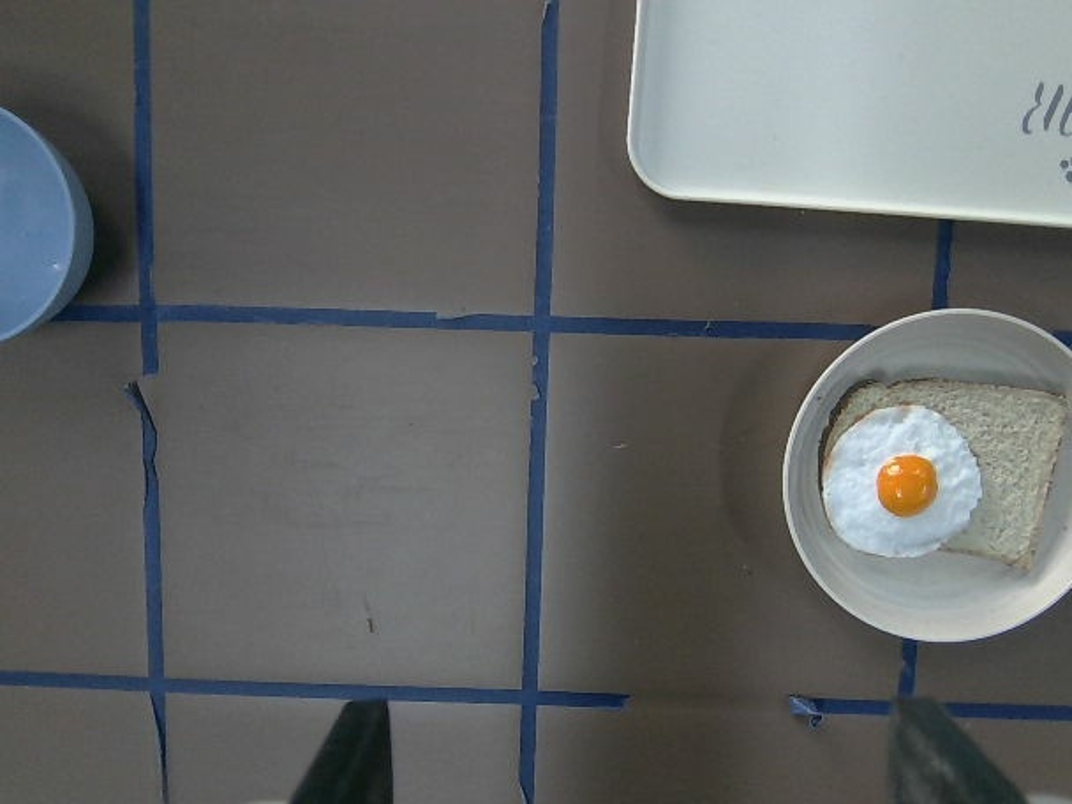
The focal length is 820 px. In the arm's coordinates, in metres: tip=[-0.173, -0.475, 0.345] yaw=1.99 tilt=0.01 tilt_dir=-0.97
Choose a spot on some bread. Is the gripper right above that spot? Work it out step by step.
Bread: pixel (1012, 427)
Spot straight below the gripper: (595, 457)
Error right in the image ≈ 0.247 m
Error up in the image ≈ 0.019 m
Image right, in the arm's axes = (cos(yaw), sin(yaw)) = (cos(1.99), sin(1.99)) = (-0.407, 0.913)
Image up, in the arm's axes = (-sin(yaw), cos(yaw)) = (-0.913, -0.407)
Move = error right × image right + error up × image up = 0.247 × (-0.407, 0.913) + 0.019 × (-0.913, -0.407) = (-0.118, 0.218) m
Goal = tip + move = (-0.173, -0.475) + (-0.118, 0.218) = (-0.291, -0.257) m
Length of the move = √((-0.118)² + 0.218²) = 0.248 m
Lined up (within 0.02 m)? 0.248 ≥ 0.02, so no
